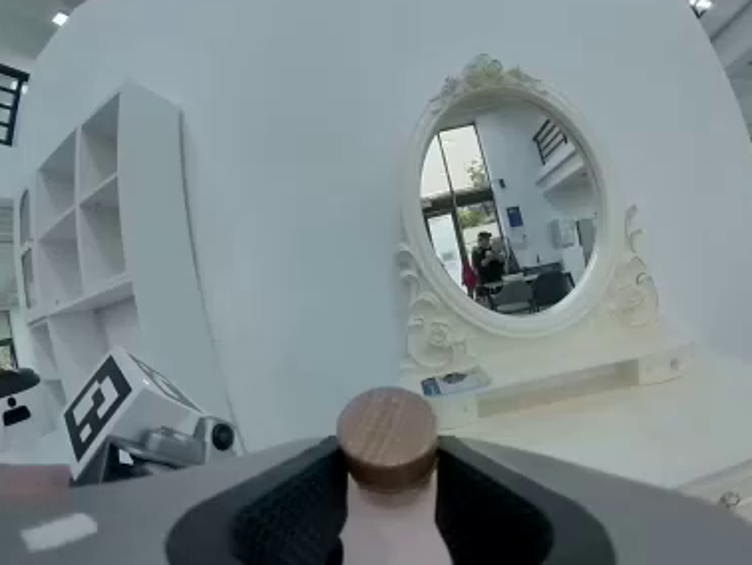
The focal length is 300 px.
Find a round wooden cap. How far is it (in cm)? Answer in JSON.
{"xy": [388, 438], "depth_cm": 7.6}
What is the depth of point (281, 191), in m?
0.850
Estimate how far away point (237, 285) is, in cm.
90.8
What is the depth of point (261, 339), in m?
0.903
